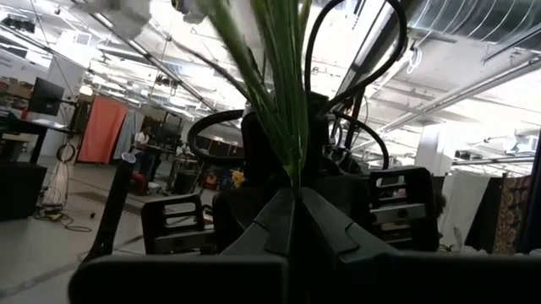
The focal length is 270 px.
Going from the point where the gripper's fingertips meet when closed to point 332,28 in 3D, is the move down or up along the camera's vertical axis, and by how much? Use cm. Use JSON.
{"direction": "up", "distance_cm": 136.3}

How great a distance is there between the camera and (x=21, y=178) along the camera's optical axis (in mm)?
2818

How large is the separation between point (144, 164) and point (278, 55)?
601.4 cm

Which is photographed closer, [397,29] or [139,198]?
[397,29]

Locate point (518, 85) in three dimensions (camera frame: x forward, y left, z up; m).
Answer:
(2.946, -2.682, 0.748)

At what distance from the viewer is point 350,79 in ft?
9.337

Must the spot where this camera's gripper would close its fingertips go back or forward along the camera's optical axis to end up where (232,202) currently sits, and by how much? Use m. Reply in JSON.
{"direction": "forward", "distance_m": 0.040}

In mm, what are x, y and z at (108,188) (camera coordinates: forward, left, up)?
(4840, 2917, -614)

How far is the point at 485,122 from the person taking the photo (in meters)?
3.893

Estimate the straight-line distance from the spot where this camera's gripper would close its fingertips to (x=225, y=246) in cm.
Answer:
6.3

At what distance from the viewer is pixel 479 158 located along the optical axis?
4.259 m

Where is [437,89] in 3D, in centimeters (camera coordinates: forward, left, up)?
(365.4, -222.4, 88.0)

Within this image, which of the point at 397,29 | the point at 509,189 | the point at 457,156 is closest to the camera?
the point at 397,29

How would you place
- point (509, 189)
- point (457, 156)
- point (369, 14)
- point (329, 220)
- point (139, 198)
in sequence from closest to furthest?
point (329, 220), point (369, 14), point (509, 189), point (457, 156), point (139, 198)

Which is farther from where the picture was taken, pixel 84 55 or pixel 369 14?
pixel 84 55

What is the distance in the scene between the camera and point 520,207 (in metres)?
2.386

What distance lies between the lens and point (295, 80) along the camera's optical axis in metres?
0.100

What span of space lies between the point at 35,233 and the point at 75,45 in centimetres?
373.8

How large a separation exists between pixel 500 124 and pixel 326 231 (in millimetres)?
4929

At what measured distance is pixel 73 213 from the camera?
3409mm

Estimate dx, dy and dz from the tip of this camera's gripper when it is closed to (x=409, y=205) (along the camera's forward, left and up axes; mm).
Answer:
(62, -76, -13)

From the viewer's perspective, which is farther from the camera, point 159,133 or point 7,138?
point 159,133

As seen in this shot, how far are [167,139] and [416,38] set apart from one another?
471.9 cm

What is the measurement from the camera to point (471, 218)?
2774 mm

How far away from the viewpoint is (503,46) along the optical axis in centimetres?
205.2

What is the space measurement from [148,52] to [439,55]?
14.068ft

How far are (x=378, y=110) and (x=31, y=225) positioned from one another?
489.4cm
